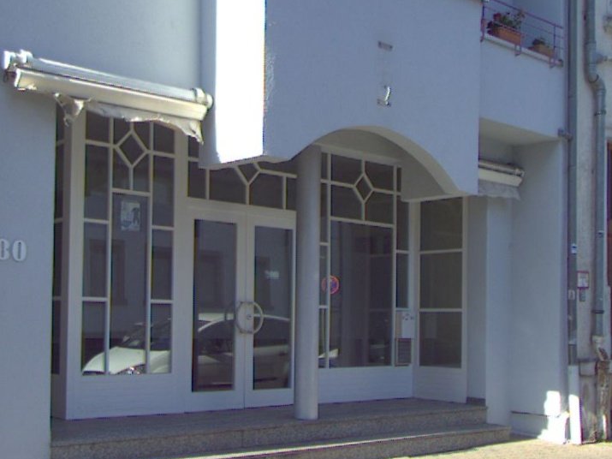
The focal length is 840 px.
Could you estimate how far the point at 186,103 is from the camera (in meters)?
7.03

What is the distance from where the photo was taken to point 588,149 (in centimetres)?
1085

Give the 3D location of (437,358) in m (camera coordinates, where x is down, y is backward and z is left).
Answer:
(1.66, -11.39, -1.73)

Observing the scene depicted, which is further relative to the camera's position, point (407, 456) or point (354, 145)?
point (354, 145)

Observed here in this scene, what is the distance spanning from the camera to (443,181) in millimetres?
8601

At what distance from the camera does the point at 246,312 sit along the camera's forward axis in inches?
357

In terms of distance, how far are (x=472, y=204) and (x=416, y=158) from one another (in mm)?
2249

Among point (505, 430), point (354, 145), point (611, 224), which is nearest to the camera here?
point (354, 145)

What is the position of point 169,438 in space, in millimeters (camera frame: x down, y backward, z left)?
(1688, -6933, 1146)

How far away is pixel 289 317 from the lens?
31.1ft

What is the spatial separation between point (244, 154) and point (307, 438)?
2727mm

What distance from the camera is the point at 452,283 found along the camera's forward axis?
11296 millimetres

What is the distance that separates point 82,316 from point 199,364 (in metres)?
5.87

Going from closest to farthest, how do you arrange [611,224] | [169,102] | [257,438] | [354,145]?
[169,102], [257,438], [354,145], [611,224]

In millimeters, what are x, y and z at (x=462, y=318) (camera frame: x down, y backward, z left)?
(1047, -10422, -1874)

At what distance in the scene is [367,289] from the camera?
11672mm

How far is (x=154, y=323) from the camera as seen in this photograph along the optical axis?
8255 millimetres

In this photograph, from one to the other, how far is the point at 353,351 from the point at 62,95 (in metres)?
6.48

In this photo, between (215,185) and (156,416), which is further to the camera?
(215,185)

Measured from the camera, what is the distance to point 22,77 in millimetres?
6021

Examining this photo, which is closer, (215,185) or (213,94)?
(213,94)

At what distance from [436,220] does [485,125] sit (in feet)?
6.43

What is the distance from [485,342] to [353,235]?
2.44 metres
